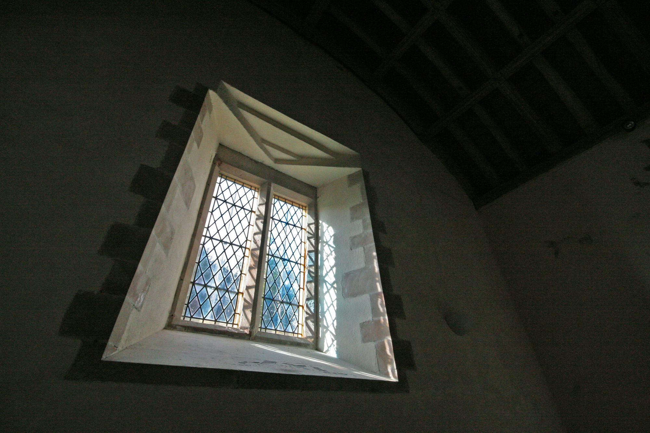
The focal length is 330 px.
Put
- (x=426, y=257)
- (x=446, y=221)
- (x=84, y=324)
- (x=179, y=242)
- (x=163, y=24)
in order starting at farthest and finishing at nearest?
(x=446, y=221)
(x=426, y=257)
(x=163, y=24)
(x=179, y=242)
(x=84, y=324)

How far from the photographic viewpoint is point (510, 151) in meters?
3.76

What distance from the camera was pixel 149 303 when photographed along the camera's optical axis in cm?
146

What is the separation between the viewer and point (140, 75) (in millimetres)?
1777

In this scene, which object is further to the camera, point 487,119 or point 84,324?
point 487,119

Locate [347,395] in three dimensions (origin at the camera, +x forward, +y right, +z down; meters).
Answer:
(1.47, 0.10, 0.80)

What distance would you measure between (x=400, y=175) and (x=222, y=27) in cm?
194

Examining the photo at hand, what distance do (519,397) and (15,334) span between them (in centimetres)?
279

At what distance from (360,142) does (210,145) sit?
1323mm

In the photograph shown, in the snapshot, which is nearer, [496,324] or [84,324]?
[84,324]

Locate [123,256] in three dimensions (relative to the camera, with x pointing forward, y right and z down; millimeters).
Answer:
(1233, -758, 149)

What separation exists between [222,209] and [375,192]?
1185 millimetres

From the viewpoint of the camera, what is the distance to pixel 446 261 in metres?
2.77

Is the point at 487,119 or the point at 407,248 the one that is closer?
the point at 407,248

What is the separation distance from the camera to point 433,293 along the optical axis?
238cm

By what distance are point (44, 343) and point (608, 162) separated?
14.3 feet

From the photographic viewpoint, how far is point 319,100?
9.57 feet

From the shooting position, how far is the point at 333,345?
2.15m

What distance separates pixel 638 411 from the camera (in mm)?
2348

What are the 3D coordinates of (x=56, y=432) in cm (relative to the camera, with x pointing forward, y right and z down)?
(89, -72, 58)

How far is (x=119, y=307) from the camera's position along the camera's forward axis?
3.73 ft

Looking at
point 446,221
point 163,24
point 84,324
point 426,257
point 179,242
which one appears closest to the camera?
point 84,324

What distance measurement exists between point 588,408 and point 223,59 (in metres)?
3.74
